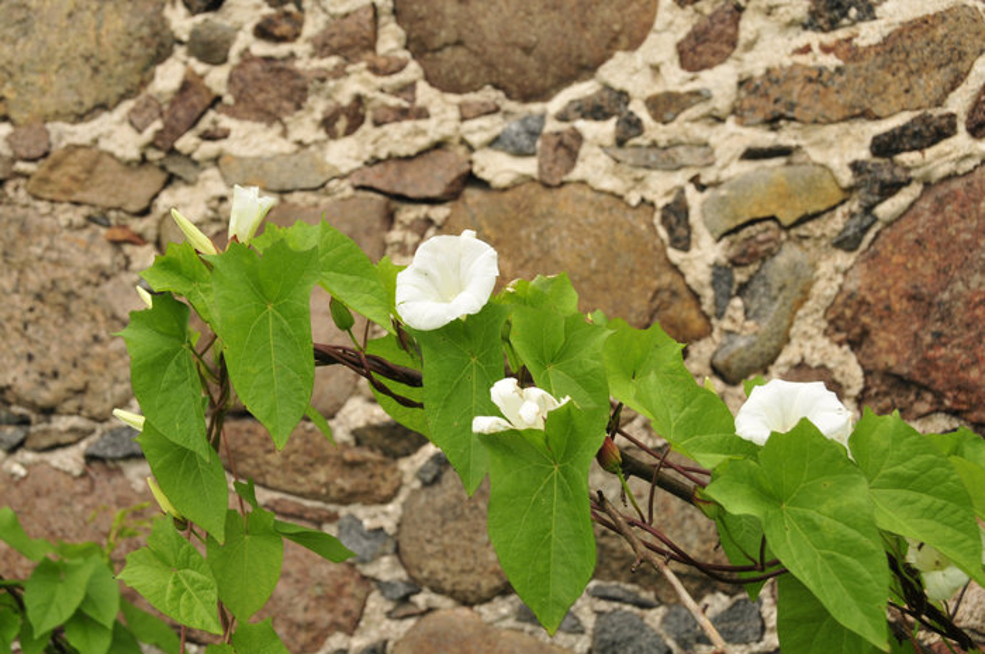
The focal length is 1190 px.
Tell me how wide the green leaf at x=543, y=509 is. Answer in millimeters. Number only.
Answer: 48
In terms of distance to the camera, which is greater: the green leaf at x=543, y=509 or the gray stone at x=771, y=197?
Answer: gray stone
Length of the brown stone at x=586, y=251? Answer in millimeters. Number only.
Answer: 236
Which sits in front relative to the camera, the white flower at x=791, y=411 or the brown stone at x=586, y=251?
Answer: white flower
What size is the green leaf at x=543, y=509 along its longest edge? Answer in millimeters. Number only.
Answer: 107
